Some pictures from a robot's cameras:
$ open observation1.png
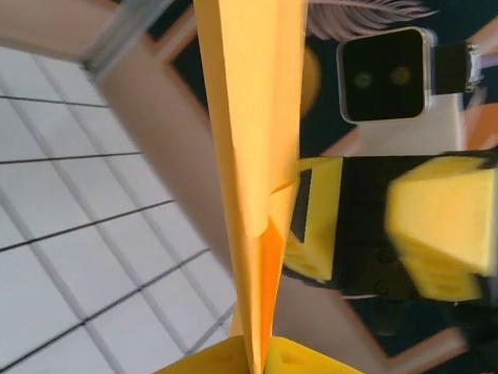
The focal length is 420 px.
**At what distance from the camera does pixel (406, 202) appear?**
approx. 123mm

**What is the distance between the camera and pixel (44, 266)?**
approx. 418mm

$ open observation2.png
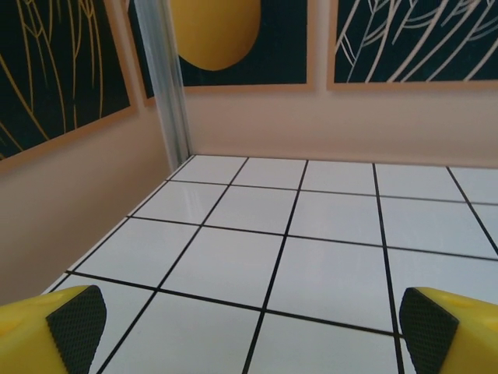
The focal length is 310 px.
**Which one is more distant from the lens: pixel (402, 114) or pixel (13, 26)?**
pixel (402, 114)

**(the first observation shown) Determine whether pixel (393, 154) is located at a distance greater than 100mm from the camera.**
yes

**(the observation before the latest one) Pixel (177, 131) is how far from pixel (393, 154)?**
approx. 605mm

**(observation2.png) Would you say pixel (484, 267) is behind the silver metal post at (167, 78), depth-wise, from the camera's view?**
no

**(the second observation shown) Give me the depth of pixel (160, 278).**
approx. 293mm

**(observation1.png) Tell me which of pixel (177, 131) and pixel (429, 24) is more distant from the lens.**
pixel (177, 131)

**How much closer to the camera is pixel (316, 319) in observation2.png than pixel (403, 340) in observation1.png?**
445mm

